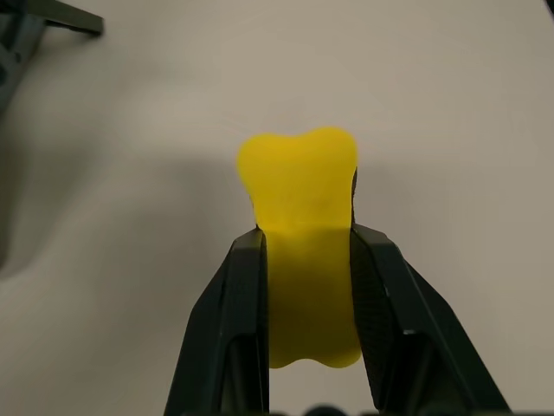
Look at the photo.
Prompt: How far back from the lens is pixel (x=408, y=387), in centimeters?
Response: about 6.5 cm

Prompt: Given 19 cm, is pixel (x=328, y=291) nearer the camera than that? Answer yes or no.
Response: yes

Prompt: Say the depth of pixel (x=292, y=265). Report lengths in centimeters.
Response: about 9.1 cm

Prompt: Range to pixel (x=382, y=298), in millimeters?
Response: about 67 mm

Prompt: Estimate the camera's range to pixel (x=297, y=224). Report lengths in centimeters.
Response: about 9.4 cm

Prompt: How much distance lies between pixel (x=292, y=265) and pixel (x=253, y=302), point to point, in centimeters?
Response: about 2.8 cm

